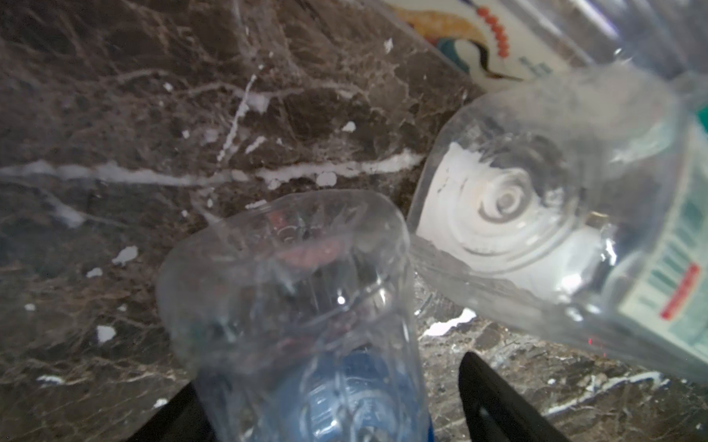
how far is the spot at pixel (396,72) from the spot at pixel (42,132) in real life Approx. 11.9 cm.
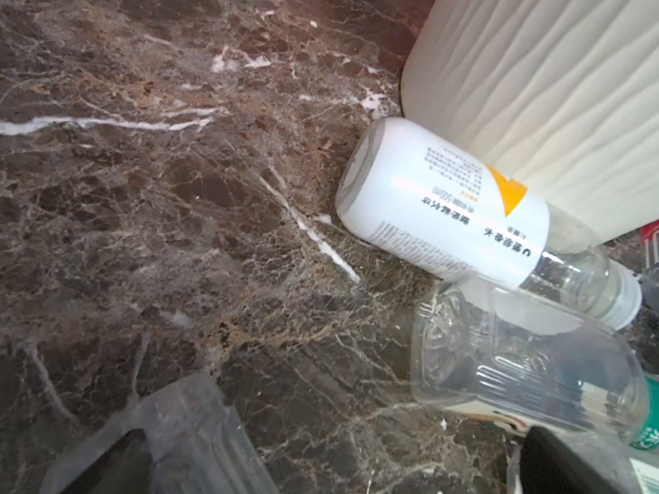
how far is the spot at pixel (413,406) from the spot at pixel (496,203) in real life Approx. 11.0 cm.
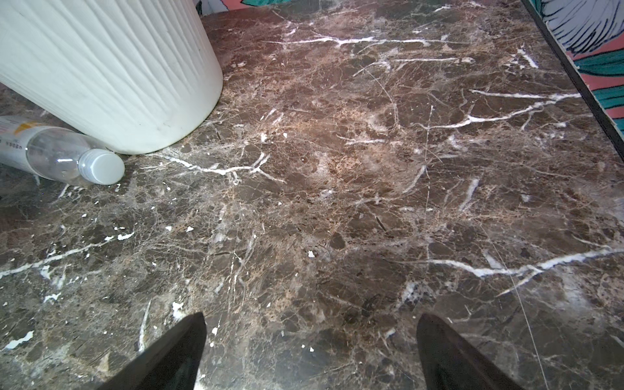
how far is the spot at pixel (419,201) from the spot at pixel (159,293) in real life Approx. 29.5 cm.
